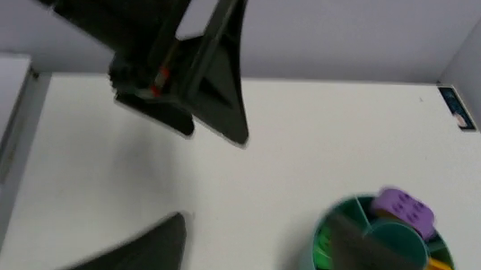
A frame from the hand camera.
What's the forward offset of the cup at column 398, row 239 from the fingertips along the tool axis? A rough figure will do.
approx. 10 cm
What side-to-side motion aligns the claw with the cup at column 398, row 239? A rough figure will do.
13 cm to the right
